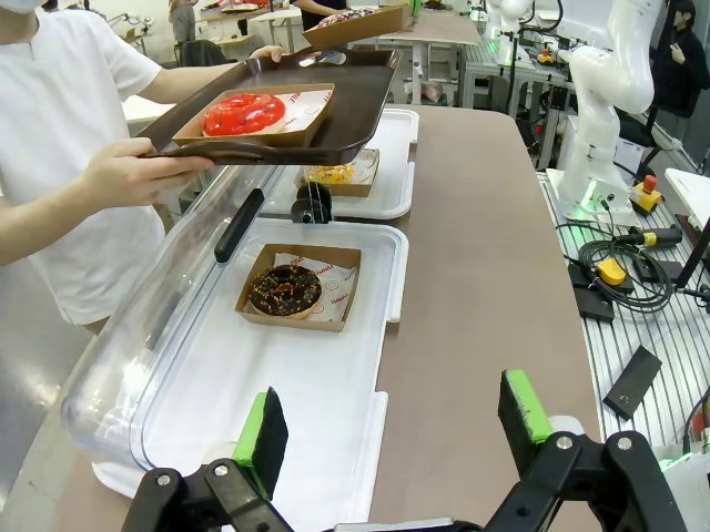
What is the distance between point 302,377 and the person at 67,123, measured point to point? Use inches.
20
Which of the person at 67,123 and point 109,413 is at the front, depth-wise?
point 109,413
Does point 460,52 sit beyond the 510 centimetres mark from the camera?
nope
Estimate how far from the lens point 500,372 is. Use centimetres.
44
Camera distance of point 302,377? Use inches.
18
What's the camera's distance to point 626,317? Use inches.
26
